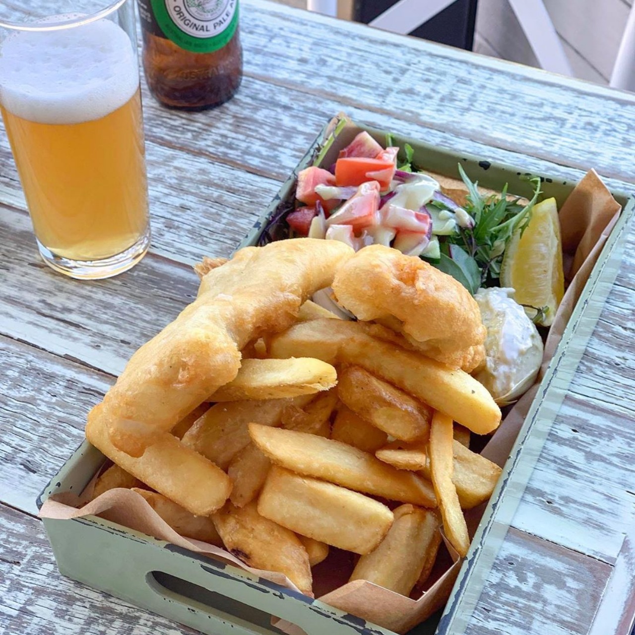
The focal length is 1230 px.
### How wide do my fingers need to spread to hold the lemon wedge? [cm]
3.3

### Measure longest side of the diced tomato seen at (366, 169). [cm]
3.5

